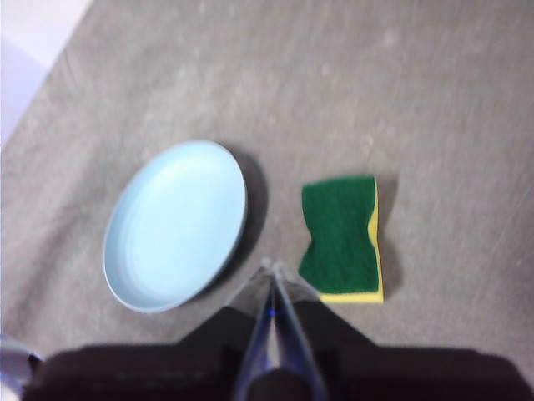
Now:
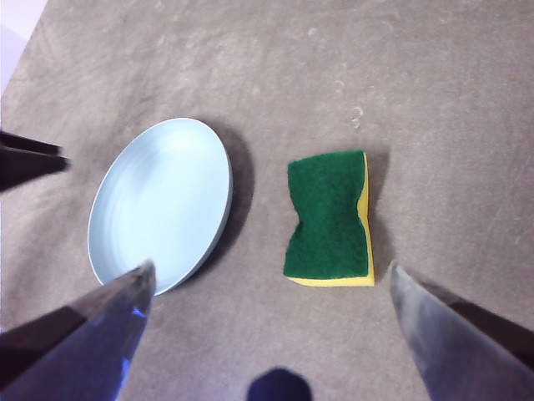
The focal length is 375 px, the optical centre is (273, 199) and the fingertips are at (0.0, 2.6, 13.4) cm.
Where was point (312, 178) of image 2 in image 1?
[325, 200]
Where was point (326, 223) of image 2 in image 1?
[339, 242]
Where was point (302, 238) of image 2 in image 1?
[315, 256]
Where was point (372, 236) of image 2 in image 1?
[382, 256]
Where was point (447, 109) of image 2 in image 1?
[452, 141]
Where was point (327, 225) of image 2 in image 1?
[339, 245]
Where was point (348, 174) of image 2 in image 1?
[360, 197]
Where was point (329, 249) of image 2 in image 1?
[342, 266]
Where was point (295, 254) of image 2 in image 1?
[308, 270]
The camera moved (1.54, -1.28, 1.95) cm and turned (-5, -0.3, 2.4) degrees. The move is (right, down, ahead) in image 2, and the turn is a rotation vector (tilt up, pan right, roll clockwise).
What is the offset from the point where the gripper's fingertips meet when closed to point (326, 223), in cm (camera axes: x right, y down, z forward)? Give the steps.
Same point in image 1: (339, 242)
Lens distortion: small
Without the rotation = (339, 242) rotated by (5, 0.3, -2.4) degrees = (342, 206)
Disparity in y = 206 - 223 = -17 px
Pixels from centre = 206 - 199 = 7 px
Depth = (focal length × move down - pixels from centre × move ahead) / disparity = (375 × (-1.28) - 7 × 1.95) / (-17) = (-480 - 13.65) / (-17) = -493.65 / (-17) = 29.0 cm
Right of the camera = (x - centre x) × depth / focal length = (326 - 273) × 29.0 / 375 = 4.1 cm
Down from the camera = (y - centre y) × depth / focal length = (223 - 199) × 29.0 / 375 = 1.9 cm
Offset = (right, down, depth) - fingertips = (4.1, 1.9, 29.0) - (0.0, 2.6, 13.4) = (4.1, -0.7, 15.6) cm
Would the fingertips close on that exact spot? no
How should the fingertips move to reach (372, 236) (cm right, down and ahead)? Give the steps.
Same point in image 1: (382, 256)
Lens distortion: small
Without the rotation = (382, 256) rotated by (5, 0.3, -2.4) degrees = (385, 218)
Disparity in y = 218 - 236 = -18 px
Pixels from centre = 218 - 199 = 19 px
Depth = (focal length × move down - pixels from centre × move ahead) / disparity = (375 × (-1.28) - 19 × 1.95) / (-18) = (-480 - 37.05) / (-18) = -517.05 / (-18) = 28.7 cm
Right of the camera = (x - centre x) × depth / focal length = (372 - 273) × 28.7 / 375 = 7.6 cm
Down from the camera = (y - centre y) × depth / focal length = (236 - 199) × 28.7 / 375 = 2.8 cm
Offset = (right, down, depth) - fingertips = (7.6, 2.8, 28.7) - (0.0, 2.6, 13.4) = (7.6, 0.2, 15.3) cm
Would the fingertips close on that exact spot? no
